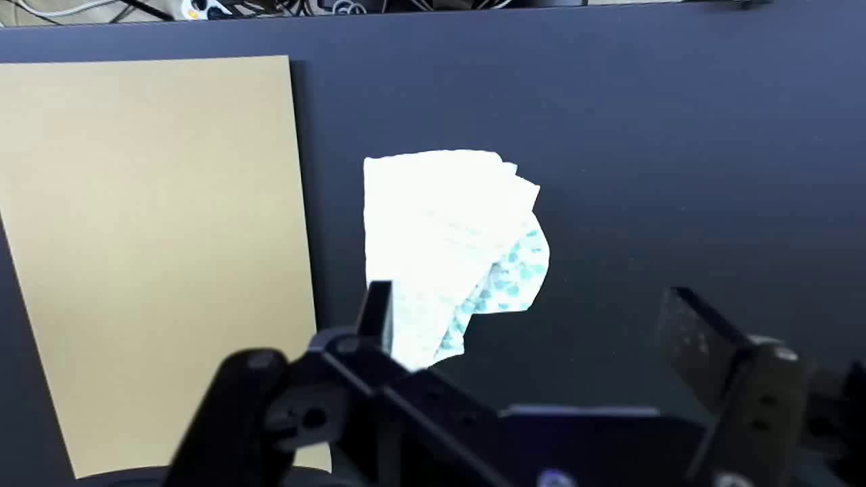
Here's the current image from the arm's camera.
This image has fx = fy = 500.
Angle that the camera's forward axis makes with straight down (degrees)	17
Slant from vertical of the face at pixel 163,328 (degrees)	90
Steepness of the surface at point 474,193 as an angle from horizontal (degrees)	20
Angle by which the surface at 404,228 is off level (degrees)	11
